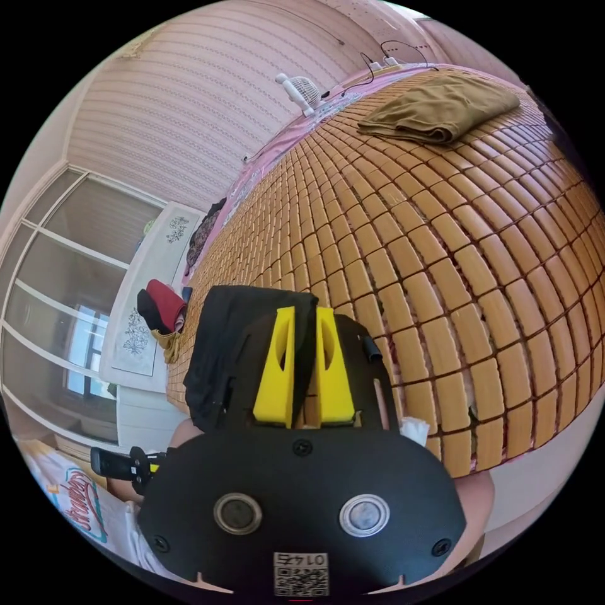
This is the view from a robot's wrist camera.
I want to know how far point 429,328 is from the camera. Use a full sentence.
Along the camera's viewing axis, point 429,328 is 0.114 m out.
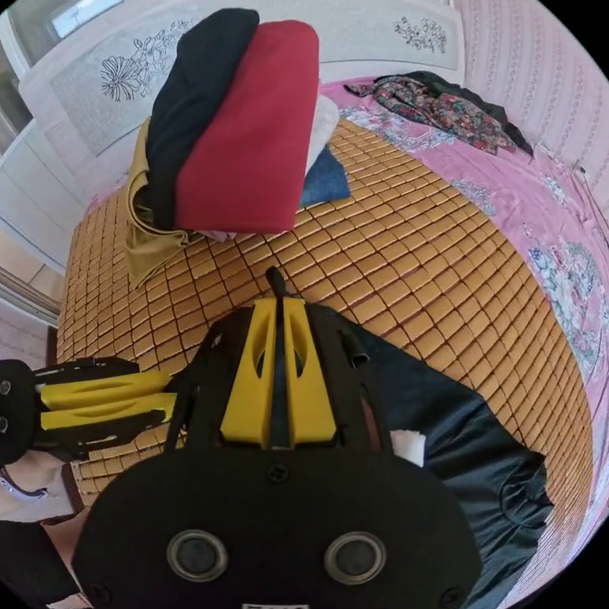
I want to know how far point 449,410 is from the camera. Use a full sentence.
Along the camera's viewing axis, point 449,410 is 0.201 m out.
